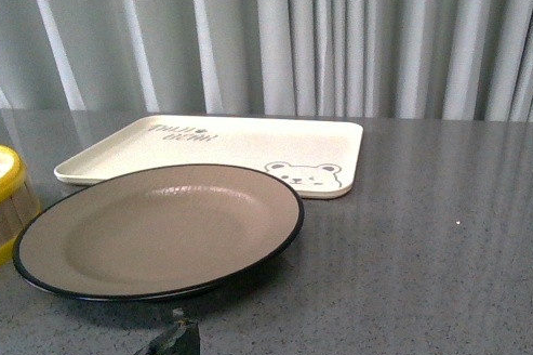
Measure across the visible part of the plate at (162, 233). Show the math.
Real span ~ 21.5 cm
Edges: (14, 260), (302, 207)
Apparent span = sqrt((302 - 14)**2 + (260 - 207)**2) = 293 px
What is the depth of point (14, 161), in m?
0.41
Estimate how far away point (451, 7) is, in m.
0.71
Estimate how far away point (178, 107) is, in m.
0.83
